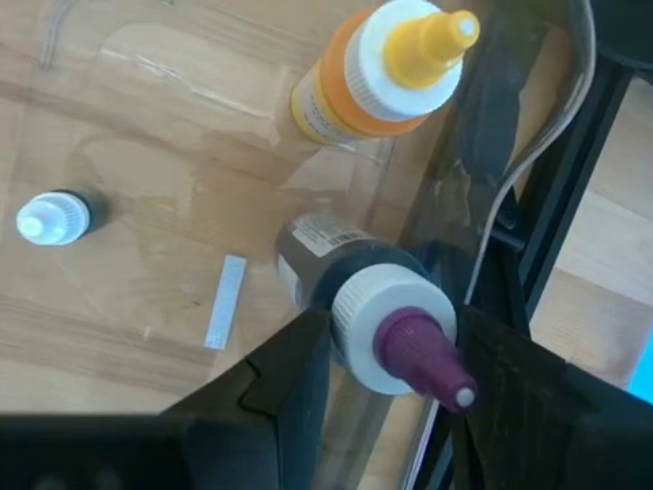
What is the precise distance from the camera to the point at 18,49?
0.172 meters

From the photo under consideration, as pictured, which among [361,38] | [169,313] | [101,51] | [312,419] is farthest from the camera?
[169,313]

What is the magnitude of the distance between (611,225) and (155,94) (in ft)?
0.805

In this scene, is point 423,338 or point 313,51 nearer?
point 423,338

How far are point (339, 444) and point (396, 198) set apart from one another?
0.420ft

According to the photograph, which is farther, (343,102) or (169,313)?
(169,313)

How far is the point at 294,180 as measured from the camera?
0.658 ft

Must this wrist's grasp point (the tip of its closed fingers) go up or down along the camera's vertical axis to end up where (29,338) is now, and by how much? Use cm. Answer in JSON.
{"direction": "down", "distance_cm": 2.1}

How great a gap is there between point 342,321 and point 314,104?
0.079 meters

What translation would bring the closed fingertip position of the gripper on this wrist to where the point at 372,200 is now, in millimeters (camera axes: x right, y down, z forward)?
(5, -39, 101)

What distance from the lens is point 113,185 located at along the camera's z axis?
7.35 inches

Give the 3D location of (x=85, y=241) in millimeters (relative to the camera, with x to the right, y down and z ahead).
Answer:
(-100, -1, 189)

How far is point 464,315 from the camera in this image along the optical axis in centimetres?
9.2

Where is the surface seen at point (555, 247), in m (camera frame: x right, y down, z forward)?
(0.111, 0.001, 0.207)

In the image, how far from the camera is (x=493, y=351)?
0.077 m

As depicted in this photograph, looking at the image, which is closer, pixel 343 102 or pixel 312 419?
pixel 312 419

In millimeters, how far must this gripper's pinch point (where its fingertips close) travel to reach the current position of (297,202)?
106

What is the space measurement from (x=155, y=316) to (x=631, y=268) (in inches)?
10.37

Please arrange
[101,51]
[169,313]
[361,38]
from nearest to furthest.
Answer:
[361,38]
[101,51]
[169,313]

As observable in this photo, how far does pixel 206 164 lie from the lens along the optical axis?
19.2 cm

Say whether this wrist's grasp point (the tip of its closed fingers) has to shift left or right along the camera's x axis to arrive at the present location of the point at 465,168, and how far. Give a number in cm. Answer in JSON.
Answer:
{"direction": "right", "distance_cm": 4.0}

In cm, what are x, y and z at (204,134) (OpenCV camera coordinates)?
(-5.1, -4.7, 19.0)

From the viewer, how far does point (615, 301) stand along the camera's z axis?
0.832 ft

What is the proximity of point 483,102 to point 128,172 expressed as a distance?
15.5cm

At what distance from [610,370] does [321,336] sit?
26.2cm

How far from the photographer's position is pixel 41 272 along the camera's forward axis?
7.39 inches

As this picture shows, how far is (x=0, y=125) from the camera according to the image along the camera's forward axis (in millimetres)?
175
